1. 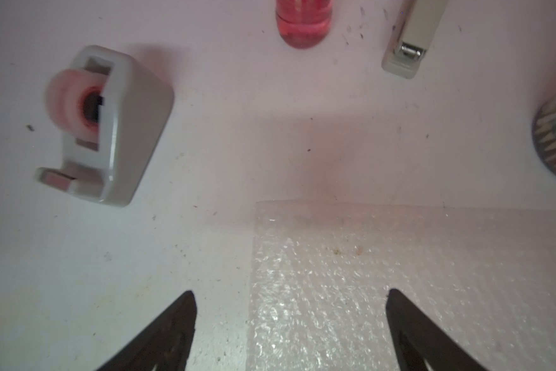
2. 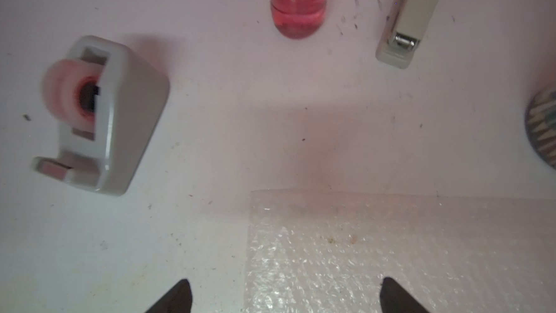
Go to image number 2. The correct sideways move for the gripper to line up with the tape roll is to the left.
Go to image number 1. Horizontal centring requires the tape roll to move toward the right.
